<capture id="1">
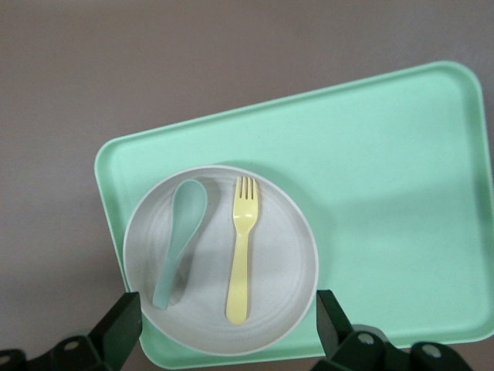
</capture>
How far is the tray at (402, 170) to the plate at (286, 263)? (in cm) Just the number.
14.6
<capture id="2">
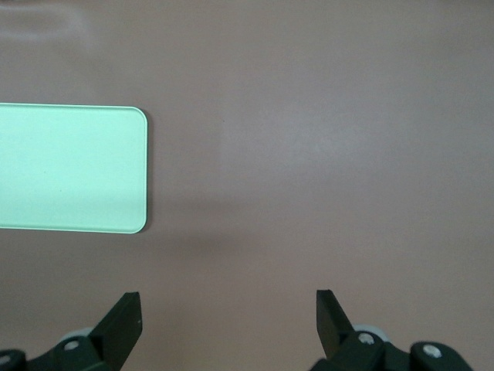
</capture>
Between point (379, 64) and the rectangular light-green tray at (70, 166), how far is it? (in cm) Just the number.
67.7
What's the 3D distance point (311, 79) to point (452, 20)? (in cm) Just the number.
30.0
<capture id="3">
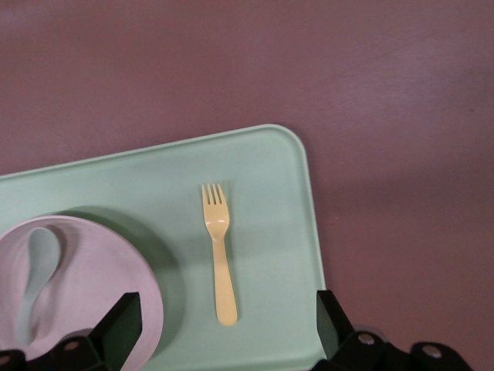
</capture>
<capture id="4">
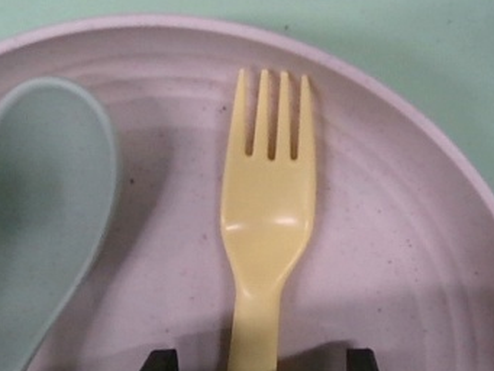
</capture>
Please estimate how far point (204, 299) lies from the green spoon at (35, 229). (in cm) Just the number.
4.9
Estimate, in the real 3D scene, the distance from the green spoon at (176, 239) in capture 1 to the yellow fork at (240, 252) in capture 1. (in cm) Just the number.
6.7
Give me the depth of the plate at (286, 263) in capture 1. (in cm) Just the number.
31.0
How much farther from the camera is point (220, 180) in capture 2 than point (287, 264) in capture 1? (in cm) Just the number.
31.8
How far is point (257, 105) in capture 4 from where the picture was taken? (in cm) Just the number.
14.2
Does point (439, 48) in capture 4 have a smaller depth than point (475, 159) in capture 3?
yes
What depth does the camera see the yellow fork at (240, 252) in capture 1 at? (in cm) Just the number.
30.7
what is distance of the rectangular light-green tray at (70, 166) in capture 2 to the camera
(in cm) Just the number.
63.2
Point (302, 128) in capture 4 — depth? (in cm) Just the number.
14.1
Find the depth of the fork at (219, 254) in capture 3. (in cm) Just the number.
31.0
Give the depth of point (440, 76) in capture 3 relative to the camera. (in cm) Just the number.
26.7
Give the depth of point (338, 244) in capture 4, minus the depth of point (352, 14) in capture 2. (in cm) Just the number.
-43.6
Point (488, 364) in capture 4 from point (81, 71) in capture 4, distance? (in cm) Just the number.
13.4
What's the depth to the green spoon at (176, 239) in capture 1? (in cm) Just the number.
30.5
